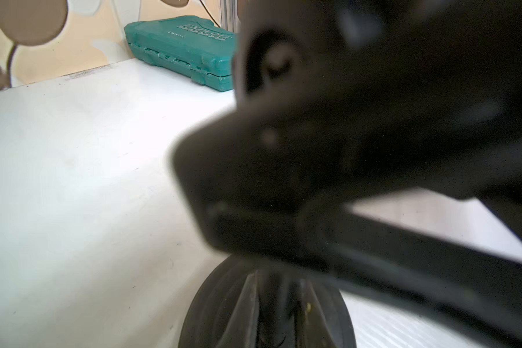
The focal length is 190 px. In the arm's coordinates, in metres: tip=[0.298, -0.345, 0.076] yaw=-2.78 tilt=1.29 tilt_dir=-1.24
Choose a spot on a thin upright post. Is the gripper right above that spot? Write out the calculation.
Thin upright post: pixel (272, 300)
Spot straight below the gripper: (268, 318)
Offset right in the image ~ -0.004 m
Offset up in the image ~ -0.013 m, after correcting for the viewing angle (in raw pixels, the point is above the landing spot)
Image right, in the arm's axes = (cos(yaw), sin(yaw)) = (cos(-2.78), sin(-2.78)) = (-0.935, -0.354)
Image up, in the arm's axes = (-sin(yaw), cos(yaw)) = (0.354, -0.935)
Move = offset right * image right + offset up * image up = -0.004 * (-0.935, -0.354) + (-0.013) * (0.354, -0.935) = (-0.001, 0.014) m
New position = tip + move = (0.298, -0.345) + (-0.001, 0.014) = (0.297, -0.331) m
Length of the move = sqrt((-0.001)**2 + 0.014**2) = 0.014 m
Lined up (within 0.02 m)? 0.014 < 0.02, so yes
